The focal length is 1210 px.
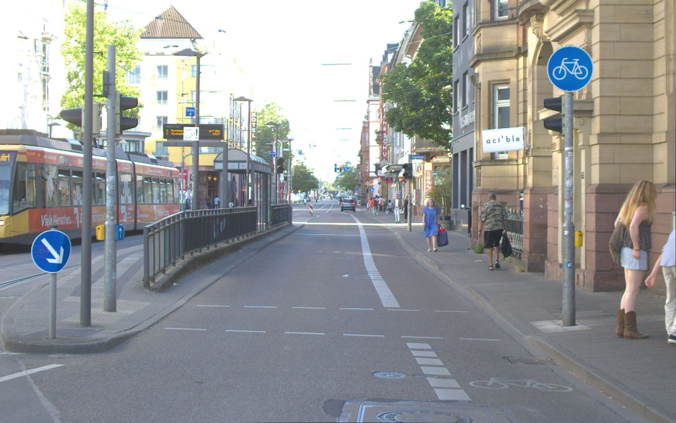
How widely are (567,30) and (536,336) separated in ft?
32.9

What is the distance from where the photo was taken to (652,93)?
19.9 m

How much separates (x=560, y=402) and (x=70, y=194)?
2847 centimetres

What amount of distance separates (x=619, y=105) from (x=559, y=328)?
5.52 m

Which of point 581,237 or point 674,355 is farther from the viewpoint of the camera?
point 581,237

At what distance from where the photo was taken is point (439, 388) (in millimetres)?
9713

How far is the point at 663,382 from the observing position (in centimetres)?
1011

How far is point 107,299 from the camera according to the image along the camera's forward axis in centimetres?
1719

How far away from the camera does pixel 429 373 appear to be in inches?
428

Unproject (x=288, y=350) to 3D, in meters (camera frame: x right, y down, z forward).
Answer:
(-0.47, 1.43, 12.09)

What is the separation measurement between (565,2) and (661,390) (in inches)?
505

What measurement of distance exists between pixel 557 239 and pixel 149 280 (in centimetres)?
851

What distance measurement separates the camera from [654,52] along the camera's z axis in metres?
19.9

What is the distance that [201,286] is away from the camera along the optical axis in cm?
2149

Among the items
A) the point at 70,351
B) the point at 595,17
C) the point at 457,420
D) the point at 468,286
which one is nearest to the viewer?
the point at 457,420

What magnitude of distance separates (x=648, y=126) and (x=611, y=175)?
101cm

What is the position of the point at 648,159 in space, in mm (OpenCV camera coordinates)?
(5145, -787, 19860)

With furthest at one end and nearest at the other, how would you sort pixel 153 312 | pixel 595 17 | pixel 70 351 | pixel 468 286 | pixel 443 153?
pixel 443 153
pixel 468 286
pixel 595 17
pixel 153 312
pixel 70 351

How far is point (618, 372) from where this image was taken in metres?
10.8

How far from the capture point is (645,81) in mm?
19874

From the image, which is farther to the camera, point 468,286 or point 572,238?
point 468,286

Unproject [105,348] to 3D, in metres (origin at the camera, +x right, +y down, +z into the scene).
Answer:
(-2.15, 1.31, 11.28)

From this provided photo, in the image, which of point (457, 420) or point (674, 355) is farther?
point (674, 355)
